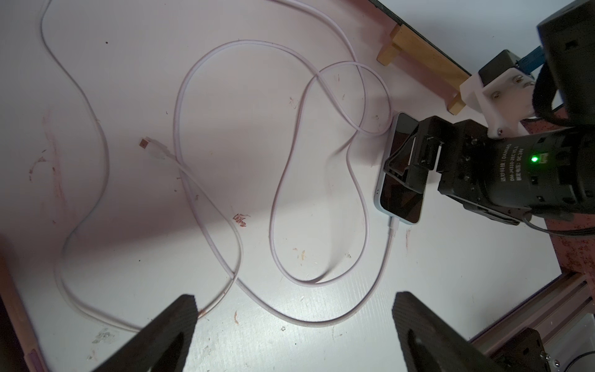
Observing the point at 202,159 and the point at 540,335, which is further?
the point at 540,335

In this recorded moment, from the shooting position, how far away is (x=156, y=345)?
6.9 centimetres

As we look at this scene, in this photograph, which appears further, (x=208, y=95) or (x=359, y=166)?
(x=359, y=166)

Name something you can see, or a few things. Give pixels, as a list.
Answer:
- charging cable [389,250]

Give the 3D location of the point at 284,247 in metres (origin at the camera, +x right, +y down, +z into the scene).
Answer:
(-0.013, 0.068, 0.239)

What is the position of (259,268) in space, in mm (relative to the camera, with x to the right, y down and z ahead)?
(-39, 86, 226)

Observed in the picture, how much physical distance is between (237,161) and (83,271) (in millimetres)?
161

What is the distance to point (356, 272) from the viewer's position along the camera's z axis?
262 mm

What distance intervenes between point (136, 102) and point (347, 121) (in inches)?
9.87

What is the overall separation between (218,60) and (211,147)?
10.2 centimetres

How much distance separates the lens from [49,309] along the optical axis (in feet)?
0.553

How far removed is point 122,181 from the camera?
0.654ft

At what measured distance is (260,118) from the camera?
255mm

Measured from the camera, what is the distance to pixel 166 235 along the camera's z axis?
0.204 meters

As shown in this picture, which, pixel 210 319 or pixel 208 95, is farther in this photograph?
pixel 208 95

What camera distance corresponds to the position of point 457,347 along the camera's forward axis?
0.063m

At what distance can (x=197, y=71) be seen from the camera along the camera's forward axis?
240 mm

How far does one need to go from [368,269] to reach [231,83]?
0.905 ft
